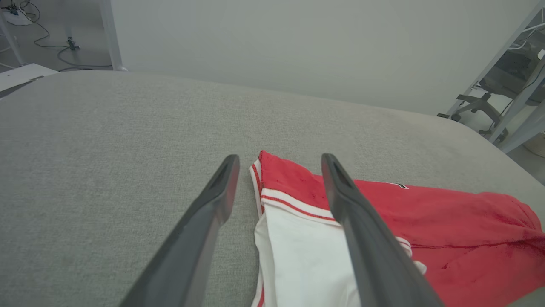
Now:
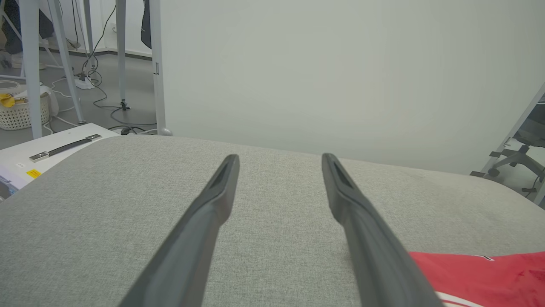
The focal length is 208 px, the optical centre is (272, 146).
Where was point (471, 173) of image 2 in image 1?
[437, 114]
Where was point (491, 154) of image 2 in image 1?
[458, 97]
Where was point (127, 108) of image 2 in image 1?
[76, 47]
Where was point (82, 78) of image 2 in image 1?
[14, 12]
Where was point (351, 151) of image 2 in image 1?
[327, 92]
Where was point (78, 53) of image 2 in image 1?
out of view
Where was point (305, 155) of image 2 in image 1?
[280, 92]
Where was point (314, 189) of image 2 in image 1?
[289, 124]
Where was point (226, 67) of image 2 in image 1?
out of view
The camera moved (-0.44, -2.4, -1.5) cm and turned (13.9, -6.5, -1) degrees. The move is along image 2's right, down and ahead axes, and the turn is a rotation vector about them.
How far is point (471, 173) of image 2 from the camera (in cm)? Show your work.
Same point in image 1: (437, 114)
Lens distortion: too large to triangulate
Estimated depth: about 68.9 cm
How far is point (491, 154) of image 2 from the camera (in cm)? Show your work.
Same point in image 1: (458, 97)
Lens distortion: too large to triangulate
Estimated depth: about 65.5 cm
